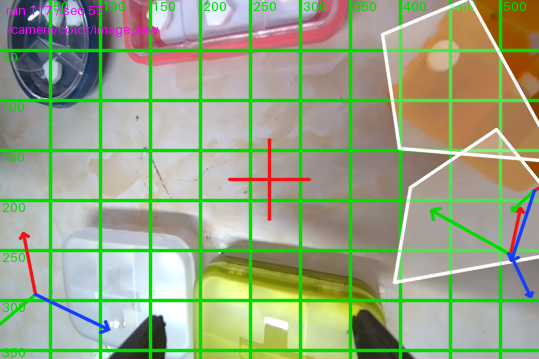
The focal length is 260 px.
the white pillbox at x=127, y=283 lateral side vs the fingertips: Left
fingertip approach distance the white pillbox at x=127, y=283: 55 millimetres
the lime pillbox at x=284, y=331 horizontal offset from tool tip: Right 11 millimetres
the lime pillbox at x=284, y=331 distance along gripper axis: 24 millimetres
